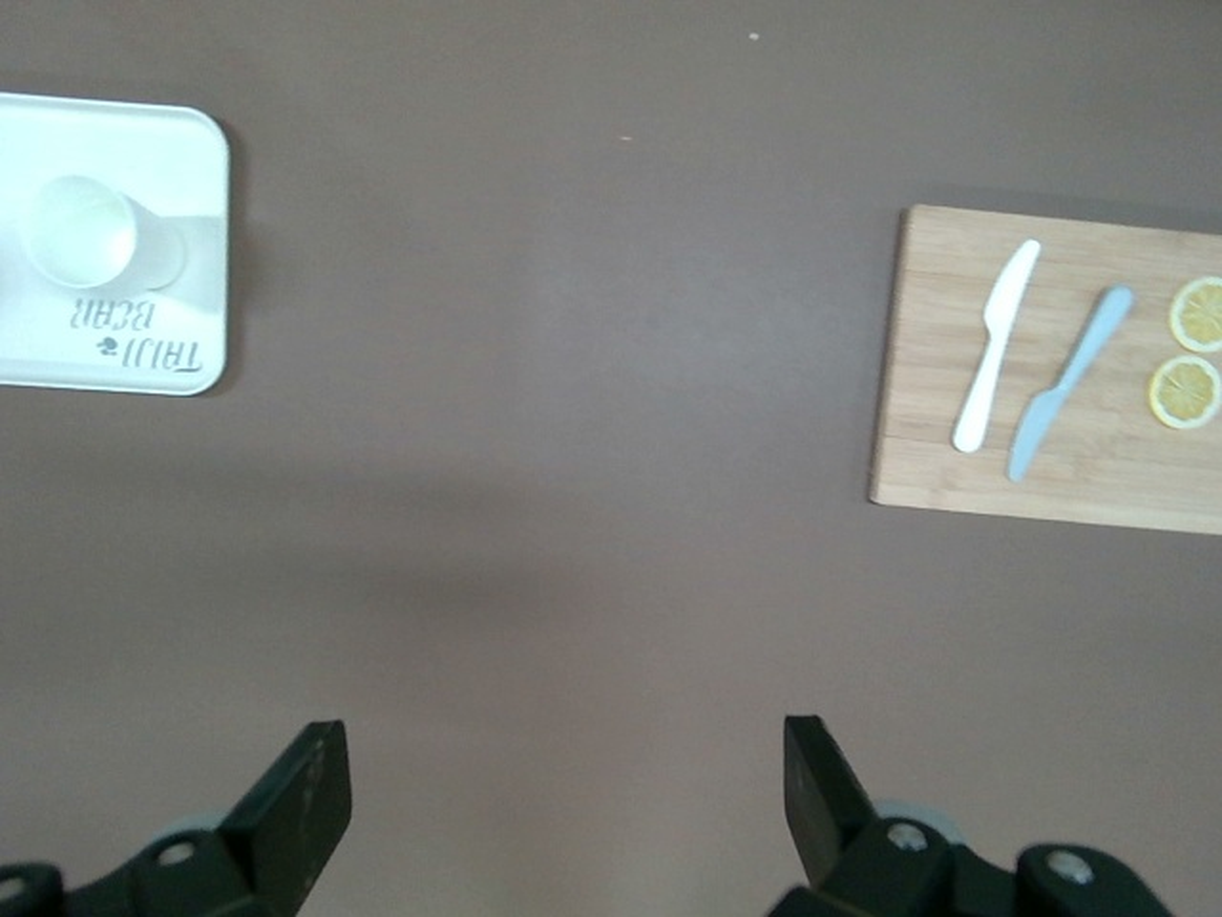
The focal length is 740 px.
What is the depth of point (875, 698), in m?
0.631
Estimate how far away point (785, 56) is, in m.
0.576
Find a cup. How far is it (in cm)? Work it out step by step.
Pixel: (86, 237)
Edge pixels: (101, 286), (104, 185)
Size in the image = √((104 - 101)² + (286 - 185)²) = 101 px
Real size ≈ 7.7 cm
Depth = focal length × real size / size in the image = 740 × 7.7 / 101 = 56.4 cm
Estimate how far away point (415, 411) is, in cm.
59.8
